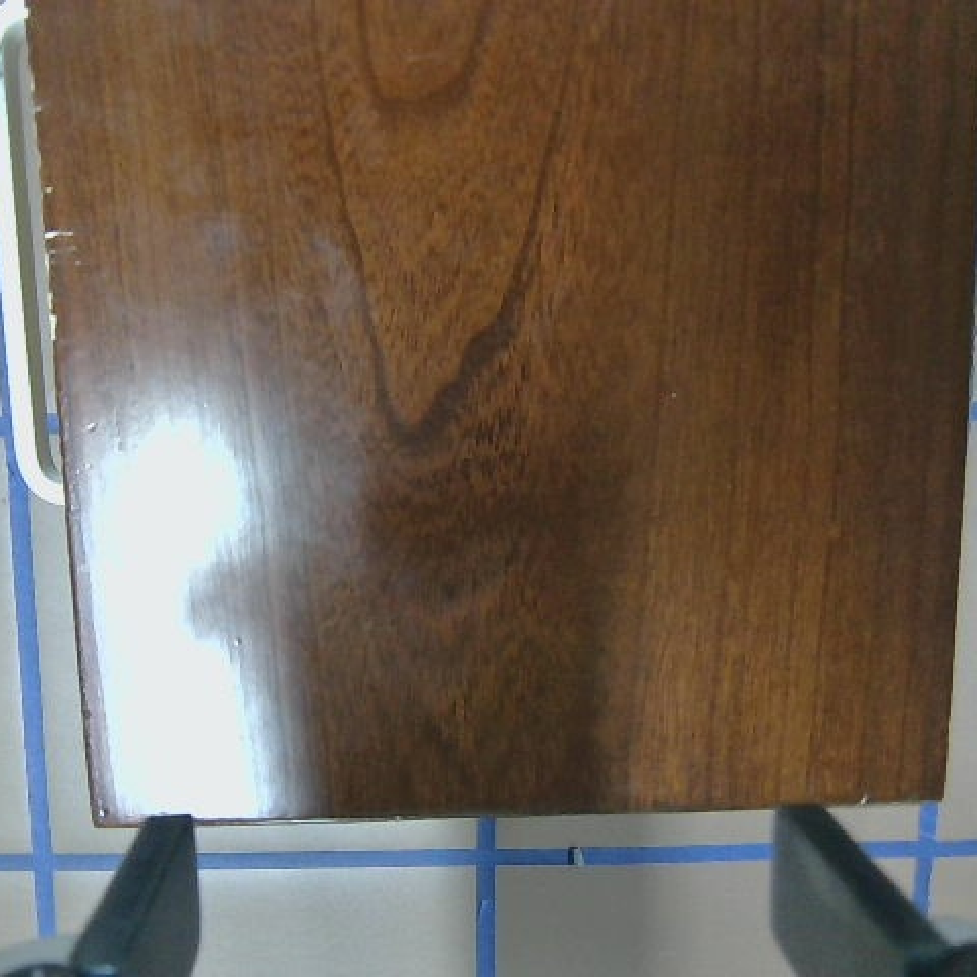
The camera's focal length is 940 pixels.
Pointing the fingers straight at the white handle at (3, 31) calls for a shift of 14.3 centimetres left and 18.9 centimetres up.
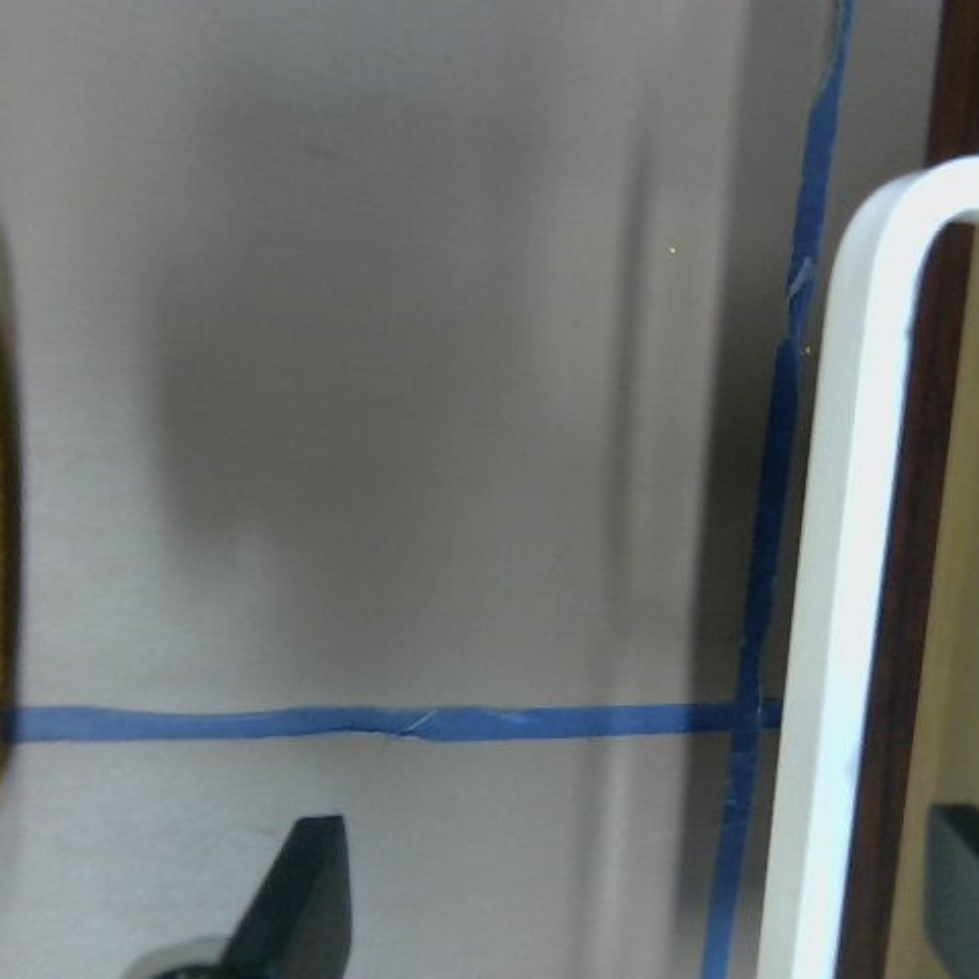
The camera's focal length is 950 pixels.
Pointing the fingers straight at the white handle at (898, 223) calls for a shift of 3.6 centimetres right and 9.8 centimetres up.
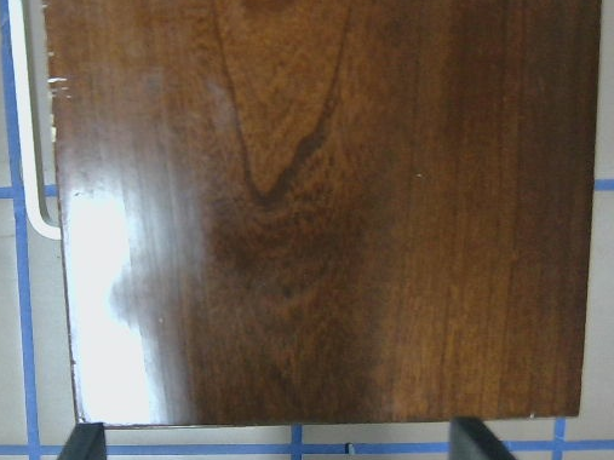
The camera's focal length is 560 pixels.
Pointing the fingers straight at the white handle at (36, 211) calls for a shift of 12.6 centimetres left and 5.0 centimetres up.
